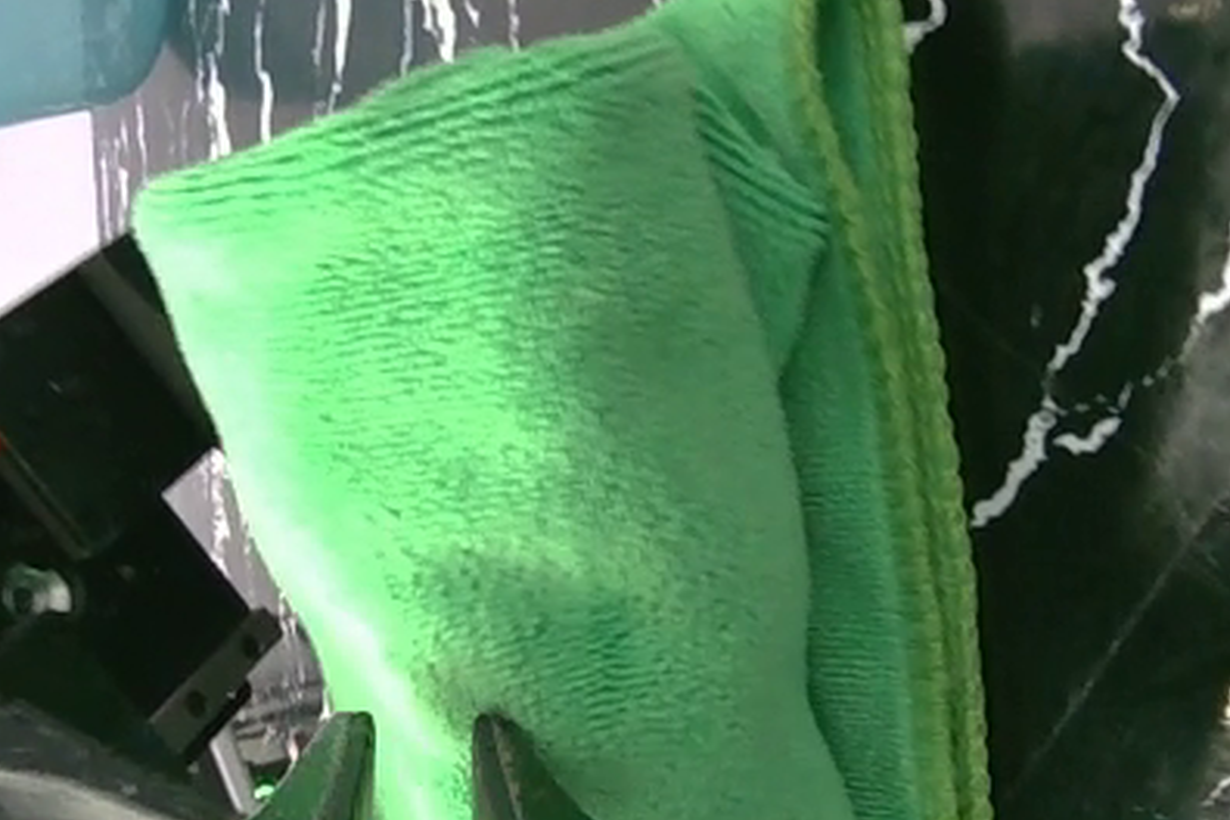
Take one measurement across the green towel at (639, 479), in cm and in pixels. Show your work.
True size ≈ 8.5 cm
Edge pixels: (254, 533), (952, 437)
Apparent size = √((952 - 254)² + (533 - 437)²) = 705 px
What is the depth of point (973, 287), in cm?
14.2
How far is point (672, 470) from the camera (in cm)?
13.3
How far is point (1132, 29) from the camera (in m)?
0.119
